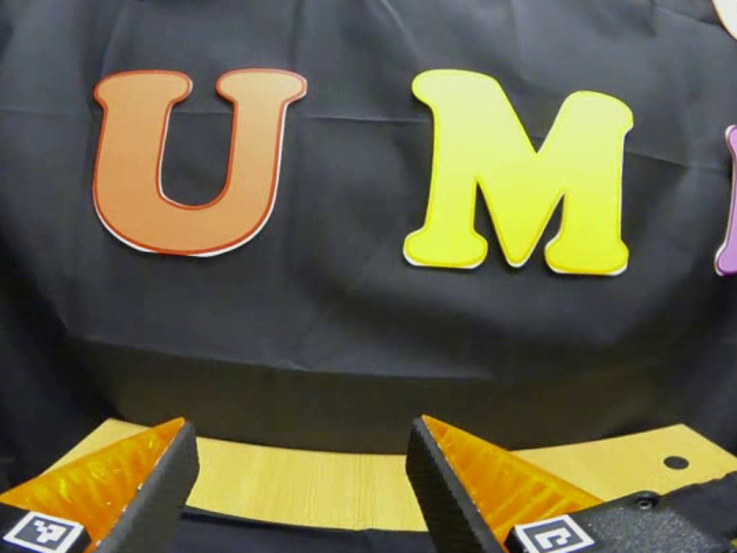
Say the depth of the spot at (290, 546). Around 0.417 metres.
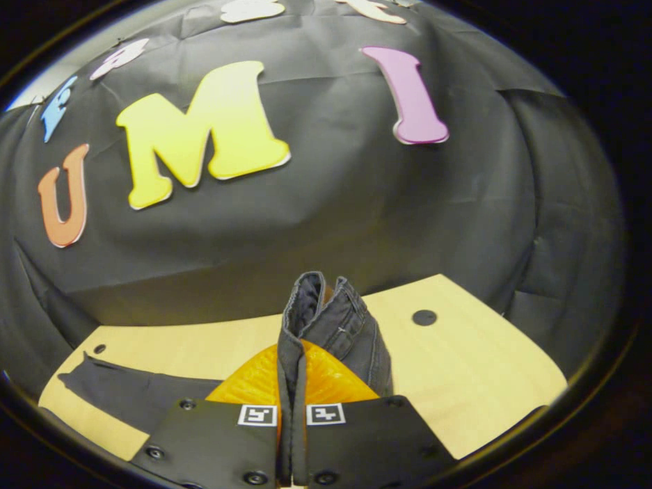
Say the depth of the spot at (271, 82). Around 0.323 metres.
